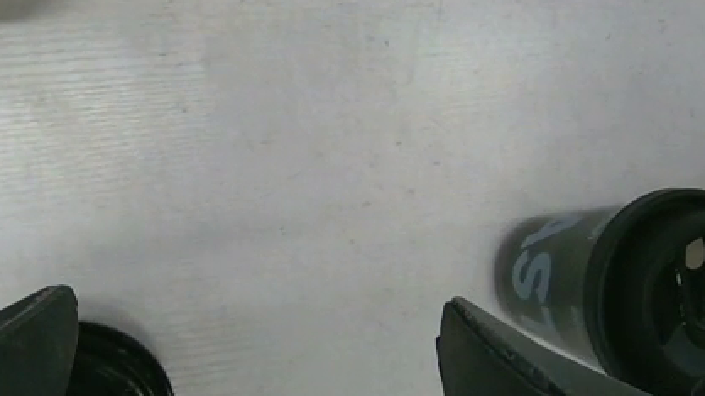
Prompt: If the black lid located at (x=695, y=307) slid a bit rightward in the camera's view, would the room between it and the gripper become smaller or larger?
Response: Larger.

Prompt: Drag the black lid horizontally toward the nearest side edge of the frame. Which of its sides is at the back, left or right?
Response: Left.

